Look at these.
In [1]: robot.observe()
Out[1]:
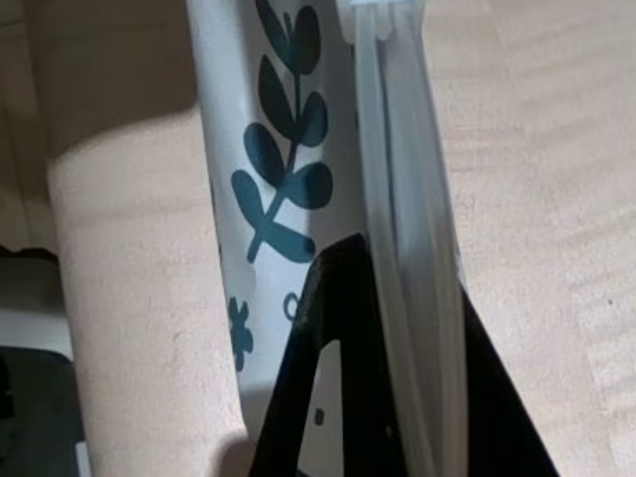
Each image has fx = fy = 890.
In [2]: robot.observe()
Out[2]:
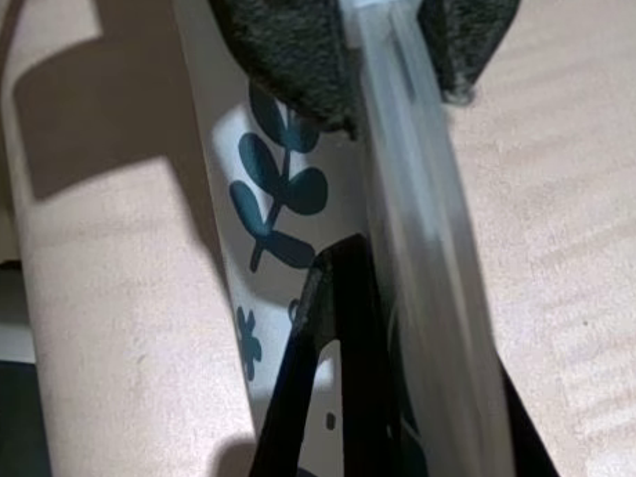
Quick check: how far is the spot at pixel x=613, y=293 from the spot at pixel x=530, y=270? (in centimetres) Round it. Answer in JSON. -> {"result_cm": 2}
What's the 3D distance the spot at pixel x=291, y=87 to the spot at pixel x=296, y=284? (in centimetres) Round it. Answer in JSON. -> {"result_cm": 6}
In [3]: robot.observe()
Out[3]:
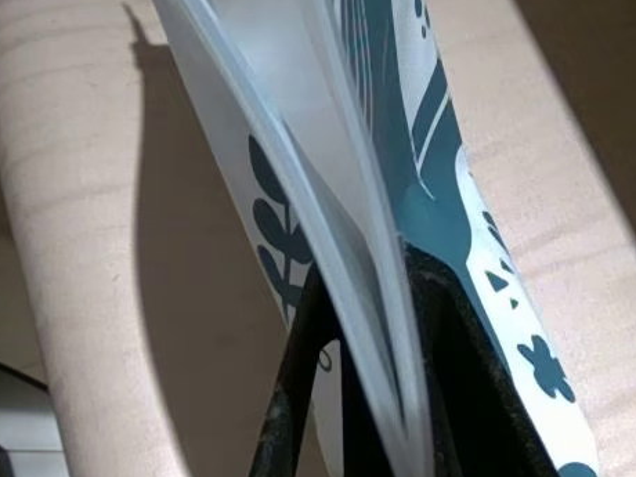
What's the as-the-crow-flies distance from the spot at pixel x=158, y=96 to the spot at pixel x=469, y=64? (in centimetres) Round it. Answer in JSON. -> {"result_cm": 12}
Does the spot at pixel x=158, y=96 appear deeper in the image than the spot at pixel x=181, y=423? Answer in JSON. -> {"result": true}
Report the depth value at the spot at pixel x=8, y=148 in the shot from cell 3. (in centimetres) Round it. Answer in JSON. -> {"result_cm": 33}
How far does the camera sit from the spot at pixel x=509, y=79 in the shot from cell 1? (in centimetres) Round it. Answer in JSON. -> {"result_cm": 25}
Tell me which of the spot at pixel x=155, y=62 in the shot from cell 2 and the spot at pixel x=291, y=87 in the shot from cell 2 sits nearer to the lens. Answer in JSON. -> {"result": "spot at pixel x=291, y=87 in the shot from cell 2"}
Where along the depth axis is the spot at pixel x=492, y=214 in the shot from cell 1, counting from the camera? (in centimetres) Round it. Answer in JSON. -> {"result_cm": 24}
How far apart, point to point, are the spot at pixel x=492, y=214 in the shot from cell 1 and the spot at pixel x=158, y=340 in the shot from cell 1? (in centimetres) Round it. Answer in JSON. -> {"result_cm": 9}
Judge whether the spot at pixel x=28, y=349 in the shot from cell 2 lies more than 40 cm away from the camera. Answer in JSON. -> {"result": true}
